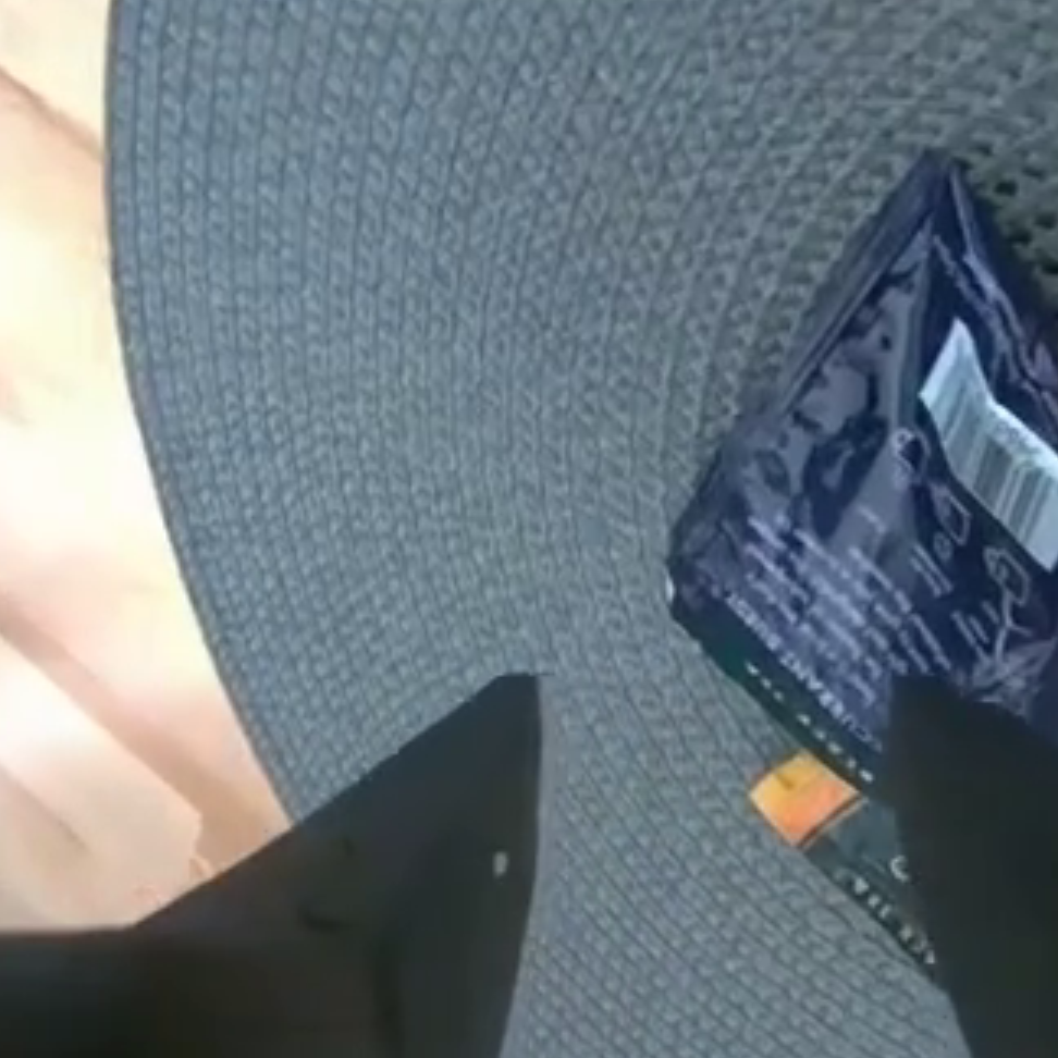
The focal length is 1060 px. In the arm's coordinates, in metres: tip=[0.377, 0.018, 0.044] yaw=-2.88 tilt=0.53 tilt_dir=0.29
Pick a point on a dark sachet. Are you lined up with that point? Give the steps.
Dark sachet: pixel (912, 537)
Going straight down, the gripper lands at: (841, 598)
Offset right in the picture ≈ 0.009 m
Offset up in the picture ≈ 0.010 m
Picture right, in the arm's axes = (cos(yaw), sin(yaw)) = (cos(-2.88), sin(-2.88)) = (-0.966, -0.259)
Picture up, in the arm's axes = (-sin(yaw), cos(yaw)) = (0.259, -0.966)
Move = offset right × picture right + offset up × picture up = 0.009 × (-0.966, -0.259) + 0.010 × (0.259, -0.966) = (-0.006, -0.012) m
New position = tip + move = (0.377, 0.018) + (-0.006, -0.012) = (0.371, 0.006) m
Distance to move = √((-0.006)² + (-0.012)²) = 0.013 m
Lined up (within 0.02 m)? 0.013 < 0.02, so yes
